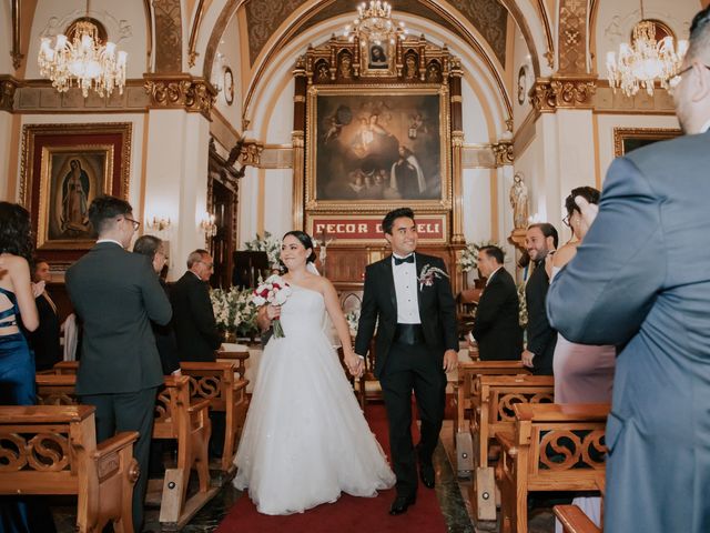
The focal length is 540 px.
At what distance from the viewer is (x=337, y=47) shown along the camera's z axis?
15.4m

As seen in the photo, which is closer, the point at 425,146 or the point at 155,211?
the point at 155,211

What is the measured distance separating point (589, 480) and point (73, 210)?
10469 millimetres

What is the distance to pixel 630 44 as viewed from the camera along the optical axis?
10.3 meters

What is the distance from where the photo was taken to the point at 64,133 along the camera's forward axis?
10.6m

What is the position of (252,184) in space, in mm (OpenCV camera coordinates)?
(-2925, -2324, 15414)

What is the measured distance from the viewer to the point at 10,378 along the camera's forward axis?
287 centimetres

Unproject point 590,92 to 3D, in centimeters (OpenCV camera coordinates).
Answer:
(427, -315, 980)

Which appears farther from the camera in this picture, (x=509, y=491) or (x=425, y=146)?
(x=425, y=146)

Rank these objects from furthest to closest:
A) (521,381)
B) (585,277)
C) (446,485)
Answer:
(446,485), (521,381), (585,277)

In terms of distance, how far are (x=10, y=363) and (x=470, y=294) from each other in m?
10.6

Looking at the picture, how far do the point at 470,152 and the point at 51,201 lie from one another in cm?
1068

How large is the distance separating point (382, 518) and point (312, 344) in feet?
4.22

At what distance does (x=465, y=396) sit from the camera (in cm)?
507

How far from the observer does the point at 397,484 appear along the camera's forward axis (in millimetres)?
3775

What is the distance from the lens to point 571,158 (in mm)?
9742

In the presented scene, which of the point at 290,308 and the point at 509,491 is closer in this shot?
the point at 509,491

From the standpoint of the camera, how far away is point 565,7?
9.66m

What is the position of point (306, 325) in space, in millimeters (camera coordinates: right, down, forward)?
(-367, 451, 4109)

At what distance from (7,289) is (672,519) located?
10.1 ft

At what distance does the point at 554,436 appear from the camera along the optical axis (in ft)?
8.08

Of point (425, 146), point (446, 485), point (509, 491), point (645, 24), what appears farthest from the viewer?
point (425, 146)

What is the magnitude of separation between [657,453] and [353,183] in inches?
561
